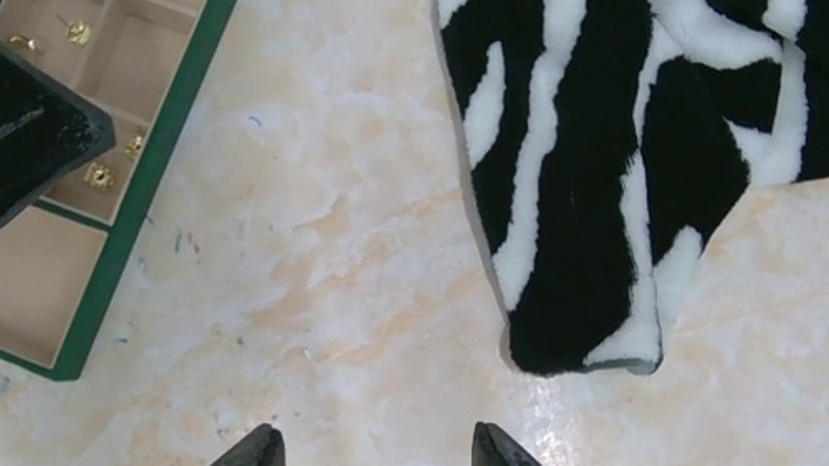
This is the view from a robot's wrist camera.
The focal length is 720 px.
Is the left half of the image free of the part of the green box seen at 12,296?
no
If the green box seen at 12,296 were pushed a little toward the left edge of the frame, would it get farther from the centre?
yes
